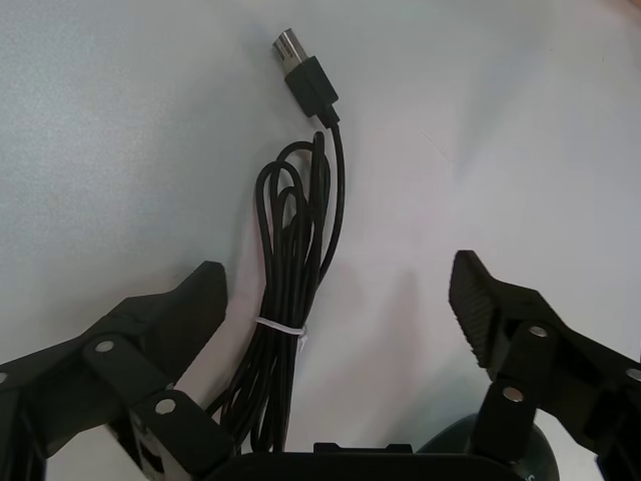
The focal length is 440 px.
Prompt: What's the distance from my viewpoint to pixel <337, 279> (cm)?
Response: 18.4 cm

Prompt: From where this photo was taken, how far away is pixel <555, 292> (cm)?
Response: 23.5 cm

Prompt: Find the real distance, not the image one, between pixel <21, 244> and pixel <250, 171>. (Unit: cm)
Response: 8.1 cm

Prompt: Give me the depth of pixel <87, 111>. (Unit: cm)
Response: 14.7 cm

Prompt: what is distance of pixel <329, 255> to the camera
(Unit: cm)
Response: 17.4 cm

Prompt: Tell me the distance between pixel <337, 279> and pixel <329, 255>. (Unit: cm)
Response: 1.5 cm

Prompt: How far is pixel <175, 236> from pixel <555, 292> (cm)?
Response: 19.7 cm

